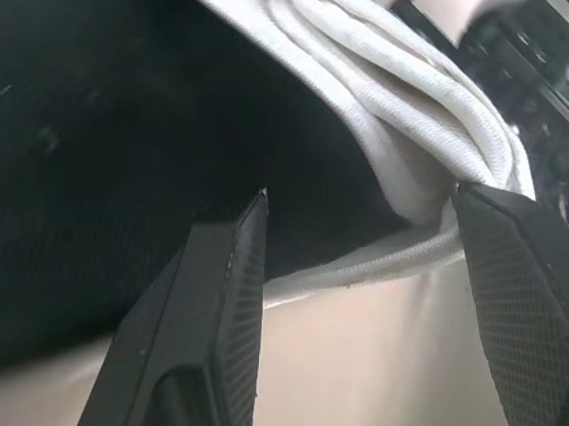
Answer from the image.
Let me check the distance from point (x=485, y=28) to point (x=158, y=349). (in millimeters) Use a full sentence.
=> Going straight from point (x=485, y=28) to point (x=158, y=349) covers 193 millimetres.
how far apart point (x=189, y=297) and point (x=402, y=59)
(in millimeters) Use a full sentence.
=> Taking depth into account, point (x=189, y=297) and point (x=402, y=59) are 63 millimetres apart.
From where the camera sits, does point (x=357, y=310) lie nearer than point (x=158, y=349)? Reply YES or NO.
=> NO
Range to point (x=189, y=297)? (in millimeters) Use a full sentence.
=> Measured from the camera, point (x=189, y=297) is 68 millimetres away.
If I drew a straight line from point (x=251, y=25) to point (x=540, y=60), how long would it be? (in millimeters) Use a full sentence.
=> A straight line from point (x=251, y=25) to point (x=540, y=60) would be 138 millimetres long.
